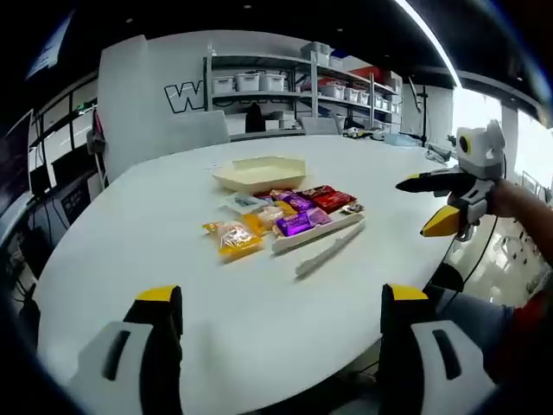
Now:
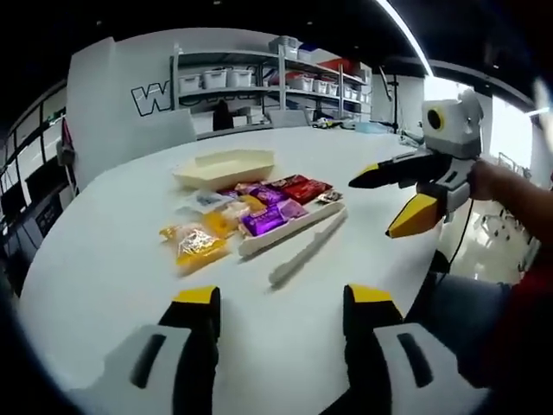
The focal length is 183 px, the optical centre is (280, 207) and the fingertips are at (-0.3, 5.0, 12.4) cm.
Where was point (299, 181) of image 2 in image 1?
[327, 191]
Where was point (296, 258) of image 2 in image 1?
[319, 257]
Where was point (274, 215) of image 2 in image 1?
[303, 220]
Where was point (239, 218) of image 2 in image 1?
[274, 220]
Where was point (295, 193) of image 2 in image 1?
[322, 202]
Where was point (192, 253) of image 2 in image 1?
[232, 246]
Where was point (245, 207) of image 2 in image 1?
[279, 211]
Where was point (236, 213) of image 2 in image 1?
[271, 216]
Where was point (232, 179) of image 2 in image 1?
[268, 185]
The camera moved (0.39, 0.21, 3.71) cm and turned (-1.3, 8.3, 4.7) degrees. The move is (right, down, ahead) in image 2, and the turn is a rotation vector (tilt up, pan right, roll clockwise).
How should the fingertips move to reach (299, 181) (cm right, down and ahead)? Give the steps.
In image 1: (327, 191)
Lens distortion: small
Corrected for the turn = (327, 191) rotated by (1.3, -8.3, -4.7) degrees = (298, 185)
Shift in y = 185 - 181 = 4 px, too small to triangulate
Depth by eye ≈ 29.3 cm
Right of the camera = (x - centre x) × depth / focal length = (299 - 280) × 29.3 / 183 = 3.0 cm
Down from the camera = (y - centre y) × depth / focal length = (181 - 207) × 29.3 / 183 = -4.2 cm
Offset = (right, down, depth) - fingertips = (3.0, -4.2, 29.3) - (-0.3, 5.0, 12.4) = (3.3, -9.2, 16.9) cm
Between the fingers? no
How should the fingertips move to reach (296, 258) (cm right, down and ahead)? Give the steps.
In image 1: (319, 257)
Lens distortion: too large to triangulate
Depth by eye ≈ 15.2 cm
Right of the camera = (x - centre x) × depth / focal length = (296 - 280) × 15.2 / 183 = 1.3 cm
Down from the camera = (y - centre y) × depth / focal length = (258 - 207) × 15.2 / 183 = 4.2 cm
Offset = (right, down, depth) - fingertips = (1.3, 4.2, 15.2) - (-0.3, 5.0, 12.4) = (1.6, -0.8, 2.8) cm
Between the fingers? no
